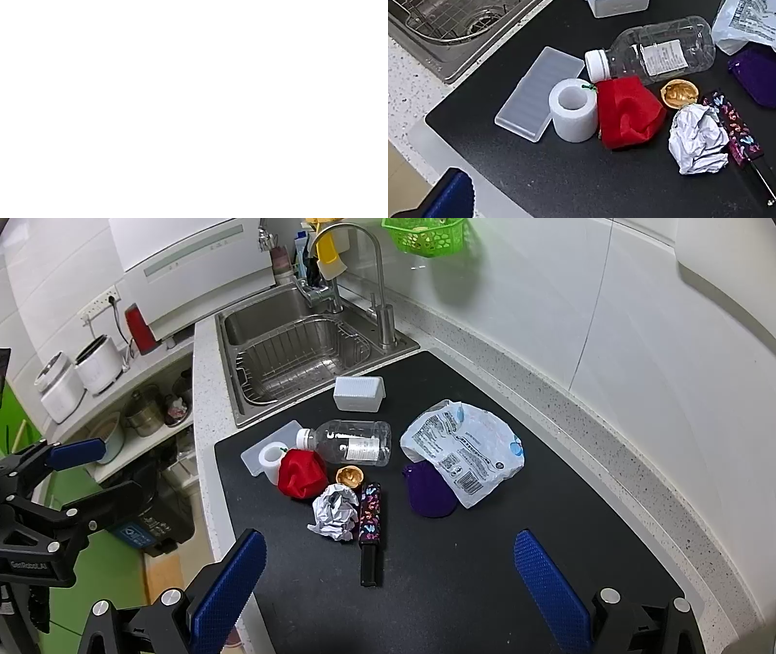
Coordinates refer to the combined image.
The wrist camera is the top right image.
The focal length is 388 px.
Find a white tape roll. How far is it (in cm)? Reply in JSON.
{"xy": [574, 110], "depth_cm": 35.2}
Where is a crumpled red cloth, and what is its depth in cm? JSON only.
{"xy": [629, 113], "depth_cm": 33.5}
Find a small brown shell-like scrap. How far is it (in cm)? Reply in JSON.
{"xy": [680, 93], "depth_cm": 38.9}
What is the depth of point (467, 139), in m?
0.35
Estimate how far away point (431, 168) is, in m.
0.34
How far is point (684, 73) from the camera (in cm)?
39.4
